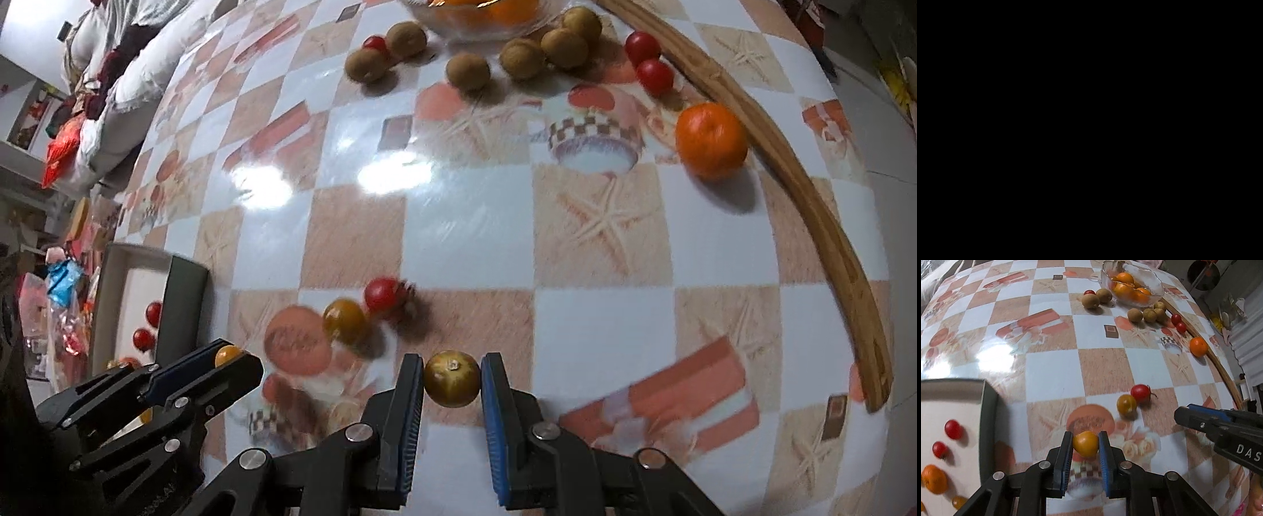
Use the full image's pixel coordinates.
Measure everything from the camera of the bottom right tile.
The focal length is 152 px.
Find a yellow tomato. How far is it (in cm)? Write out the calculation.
Location: (1126, 405)
Edge pixels: (1116, 404), (1137, 404)
Apparent size = 1137 − 1116 = 21 px
Physical size ≈ 2.2 cm
Depth = focal length × physical size ÷ apparent size = 152 × 2.2 ÷ 21 = 15.9 cm
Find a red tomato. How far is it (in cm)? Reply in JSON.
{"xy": [1140, 393], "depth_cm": 16.4}
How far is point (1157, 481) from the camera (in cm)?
6.1
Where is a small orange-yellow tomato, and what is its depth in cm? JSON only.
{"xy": [1085, 443], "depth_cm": 10.6}
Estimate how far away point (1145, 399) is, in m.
0.164
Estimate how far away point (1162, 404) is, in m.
0.184
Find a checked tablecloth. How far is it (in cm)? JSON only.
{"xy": [1098, 365], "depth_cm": 18.5}
